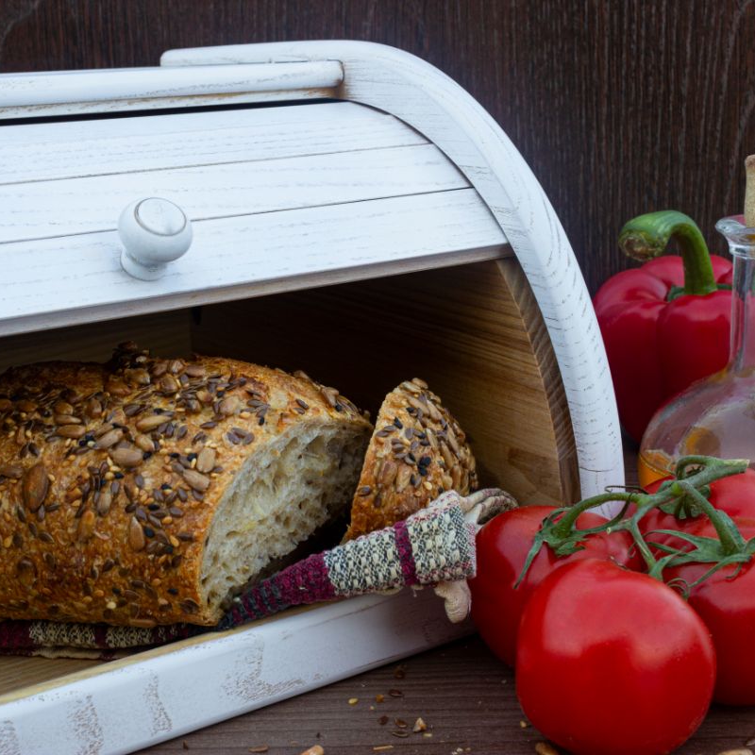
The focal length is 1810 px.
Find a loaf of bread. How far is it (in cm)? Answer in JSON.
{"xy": [112, 489], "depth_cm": 67.9}
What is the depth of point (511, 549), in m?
0.68
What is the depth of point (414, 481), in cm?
69.6
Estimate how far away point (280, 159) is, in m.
0.71
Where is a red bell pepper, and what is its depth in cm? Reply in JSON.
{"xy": [663, 316], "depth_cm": 92.5}
